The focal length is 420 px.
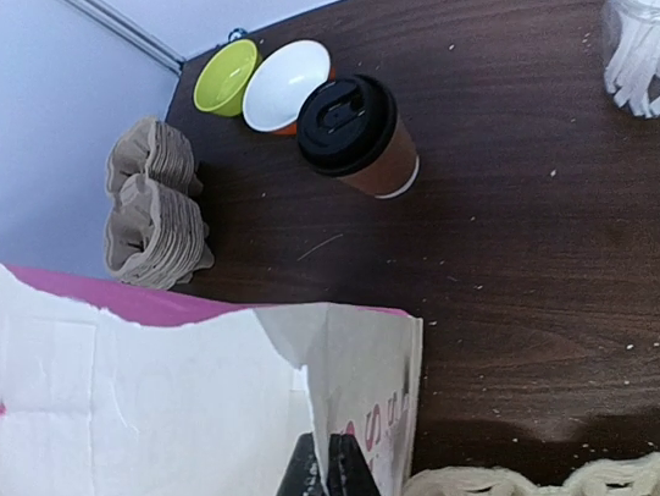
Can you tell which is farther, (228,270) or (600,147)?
(228,270)

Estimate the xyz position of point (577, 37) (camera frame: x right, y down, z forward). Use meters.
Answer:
(0.240, -0.199, 0.314)

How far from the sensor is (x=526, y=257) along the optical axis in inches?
11.92

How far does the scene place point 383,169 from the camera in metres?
0.323

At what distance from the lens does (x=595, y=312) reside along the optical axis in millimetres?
262

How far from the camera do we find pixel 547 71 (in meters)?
0.325

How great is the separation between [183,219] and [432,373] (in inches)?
11.61

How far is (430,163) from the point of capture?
14.54 inches

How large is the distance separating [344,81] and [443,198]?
13.2 cm

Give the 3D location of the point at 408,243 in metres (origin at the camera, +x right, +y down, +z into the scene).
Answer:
(0.069, -0.004, 0.361)

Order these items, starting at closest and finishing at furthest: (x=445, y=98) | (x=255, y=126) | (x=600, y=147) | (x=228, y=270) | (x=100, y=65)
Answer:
(x=600, y=147)
(x=445, y=98)
(x=255, y=126)
(x=228, y=270)
(x=100, y=65)

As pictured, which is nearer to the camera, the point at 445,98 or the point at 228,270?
the point at 445,98

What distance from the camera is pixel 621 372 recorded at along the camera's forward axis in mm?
241

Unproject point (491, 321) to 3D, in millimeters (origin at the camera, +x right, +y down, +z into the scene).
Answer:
(126, 58, 306)

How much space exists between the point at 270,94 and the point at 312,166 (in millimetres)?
190

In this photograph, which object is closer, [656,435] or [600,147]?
[656,435]

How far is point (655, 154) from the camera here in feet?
0.846

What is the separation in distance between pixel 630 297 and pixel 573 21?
26.8 cm

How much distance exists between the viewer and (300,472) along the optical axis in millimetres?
75

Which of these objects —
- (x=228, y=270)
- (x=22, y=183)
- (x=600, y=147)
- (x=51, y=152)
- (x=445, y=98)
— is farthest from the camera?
(x=51, y=152)

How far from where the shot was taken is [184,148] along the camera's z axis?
1.606 feet

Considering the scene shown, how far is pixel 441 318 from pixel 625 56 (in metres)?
0.255

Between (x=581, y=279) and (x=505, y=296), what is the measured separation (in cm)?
6.2
